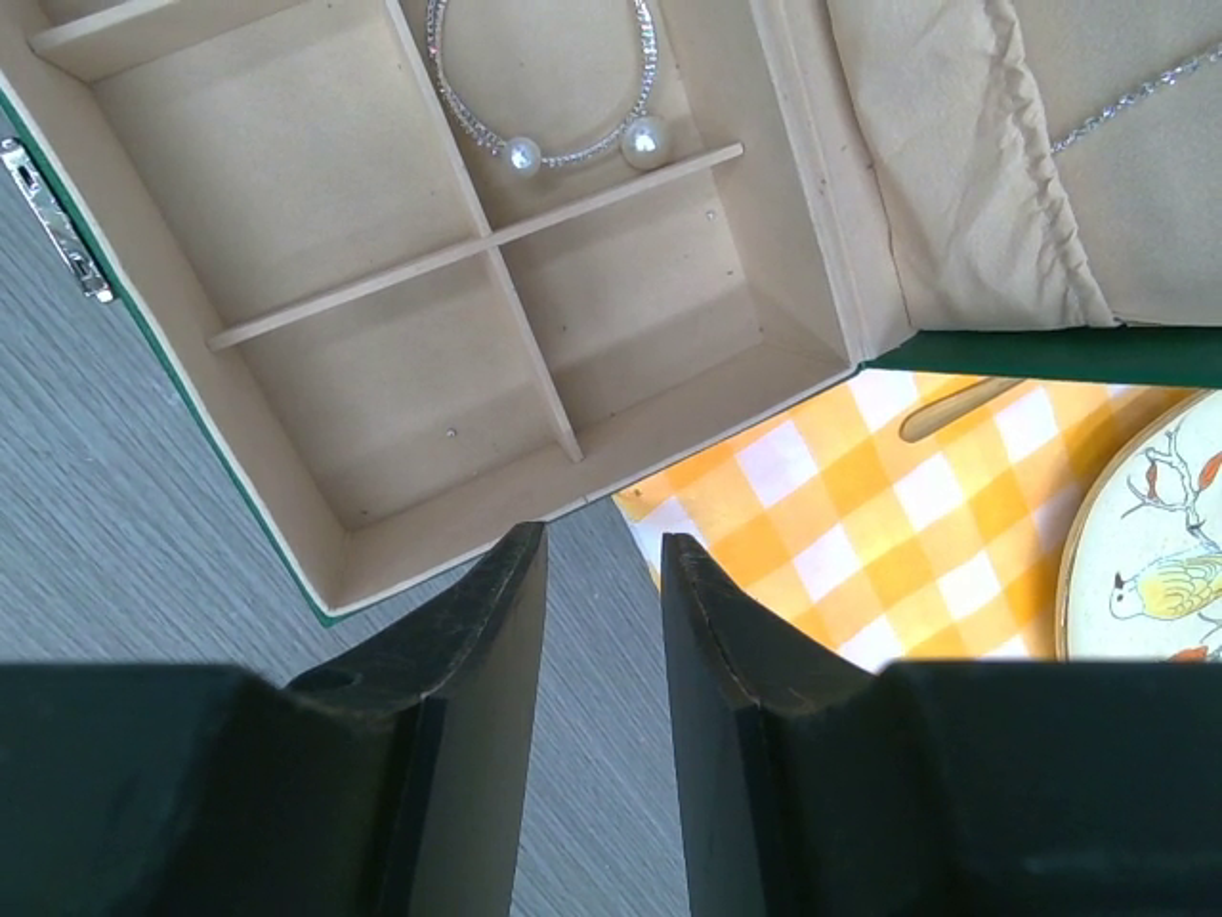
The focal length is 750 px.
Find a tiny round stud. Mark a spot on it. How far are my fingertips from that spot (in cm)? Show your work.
Where the fingertips would meet: pixel (599, 548), depth ≈ 14.9 cm
Tiny round stud: pixel (646, 142), depth ≈ 22.8 cm
Forward = object depth − fingertip depth = 22.8 − 14.9 = 7.9 cm
Right of the fingertips ≈ 1.3 cm
Down from the fingertips ≈ -11.5 cm
Straight-line distance = √(forward² + right² + down²) = √(7.9² + 1.3² + (-11.5)²) = 14.0 cm
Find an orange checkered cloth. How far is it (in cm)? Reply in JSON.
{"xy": [892, 549], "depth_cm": 30.8}
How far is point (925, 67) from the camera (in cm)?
17.2
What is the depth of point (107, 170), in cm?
17.8
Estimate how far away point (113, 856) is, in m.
0.029
